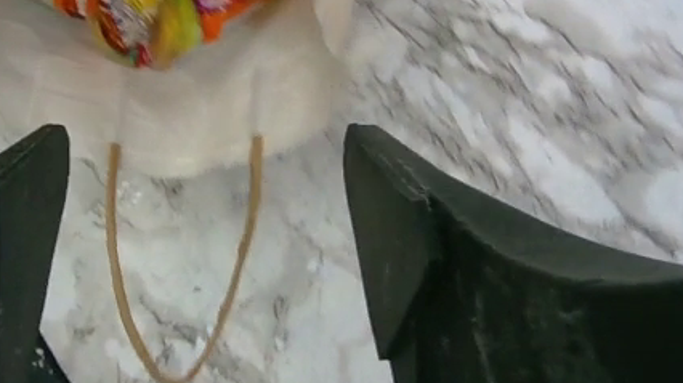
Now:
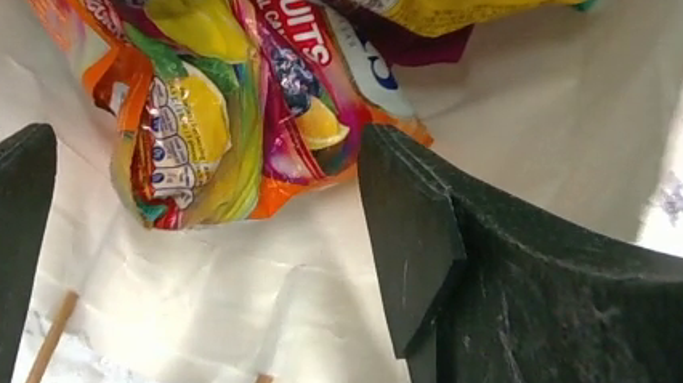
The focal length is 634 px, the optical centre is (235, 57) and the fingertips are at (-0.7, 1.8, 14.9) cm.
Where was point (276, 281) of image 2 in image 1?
[247, 85]
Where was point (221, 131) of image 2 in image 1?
out of view
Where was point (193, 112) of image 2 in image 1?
out of view
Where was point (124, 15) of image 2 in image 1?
out of view
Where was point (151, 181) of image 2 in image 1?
[120, 38]
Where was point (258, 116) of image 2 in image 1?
out of view
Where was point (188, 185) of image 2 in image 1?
[143, 29]
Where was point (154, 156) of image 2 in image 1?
[116, 23]
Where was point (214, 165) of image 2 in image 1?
[154, 11]
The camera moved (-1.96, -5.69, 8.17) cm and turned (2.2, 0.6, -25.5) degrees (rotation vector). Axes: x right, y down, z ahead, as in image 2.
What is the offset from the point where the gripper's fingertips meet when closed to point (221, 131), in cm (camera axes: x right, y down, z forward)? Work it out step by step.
Same point in image 1: out of view, so can't triangulate
Estimated depth ≈ 19.3 cm
Right of the camera = (x − centre x) × depth ÷ focal length = (221 − 235) × 19.3 ÷ 634 = -0.4 cm
Down from the camera = (y − centre y) × depth ÷ focal length = (131 − 57) × 19.3 ÷ 634 = 2.3 cm
From the fingertips = (right, down, depth) − fingertips = (-0.4, 2.3, 19.3) − (-0.7, 1.8, 14.9) = (0.3, 0.5, 4.4) cm
Between the fingers? no
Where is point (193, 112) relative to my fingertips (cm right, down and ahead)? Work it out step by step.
Same point in image 1: out of view, so can't triangulate
Estimated depth ≈ 19.0 cm
Right of the camera = (x − centre x) × depth ÷ focal length = (193 − 235) × 19.0 ÷ 634 = -1.3 cm
Down from the camera = (y − centre y) × depth ÷ focal length = (112 − 57) × 19.0 ÷ 634 = 1.6 cm
From the fingertips = (right, down, depth) − fingertips = (-1.3, 1.6, 19.0) − (-0.7, 1.8, 14.9) = (-0.6, -0.2, 4.1) cm
Between the fingers? no
